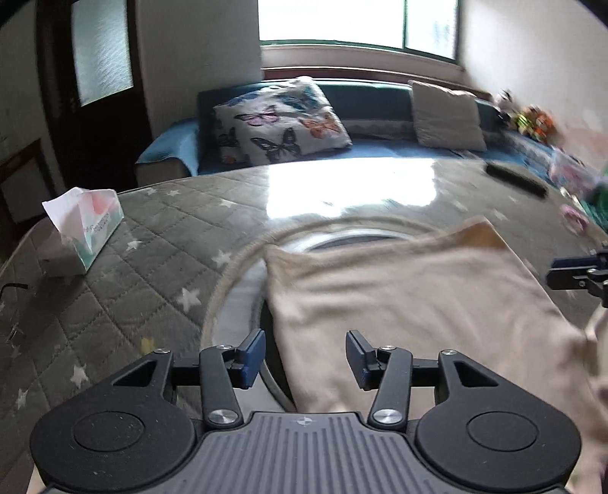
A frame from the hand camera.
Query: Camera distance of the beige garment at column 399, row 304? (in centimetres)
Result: 24.1
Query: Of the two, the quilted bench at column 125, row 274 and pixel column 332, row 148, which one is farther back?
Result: pixel column 332, row 148
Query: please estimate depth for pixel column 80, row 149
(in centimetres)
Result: 154.4
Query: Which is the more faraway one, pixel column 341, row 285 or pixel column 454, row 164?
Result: pixel column 454, row 164
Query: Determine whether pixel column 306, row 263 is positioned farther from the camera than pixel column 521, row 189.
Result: no
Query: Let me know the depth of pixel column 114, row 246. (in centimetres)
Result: 31.1
